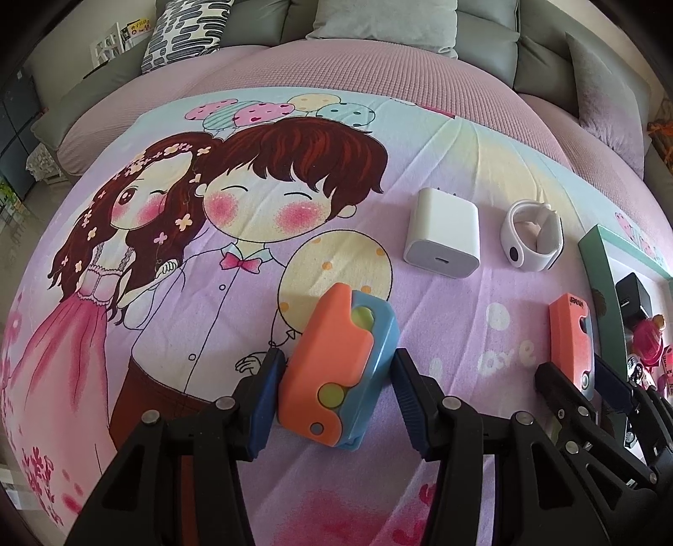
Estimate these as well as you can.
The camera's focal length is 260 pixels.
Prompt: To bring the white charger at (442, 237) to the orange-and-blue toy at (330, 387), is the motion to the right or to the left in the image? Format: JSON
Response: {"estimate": "left"}

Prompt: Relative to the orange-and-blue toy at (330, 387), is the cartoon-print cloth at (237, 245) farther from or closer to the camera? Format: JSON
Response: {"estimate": "farther"}

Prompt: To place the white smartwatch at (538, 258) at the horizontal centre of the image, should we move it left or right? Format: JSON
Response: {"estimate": "left"}

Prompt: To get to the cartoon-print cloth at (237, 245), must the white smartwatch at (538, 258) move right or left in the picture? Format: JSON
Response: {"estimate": "left"}

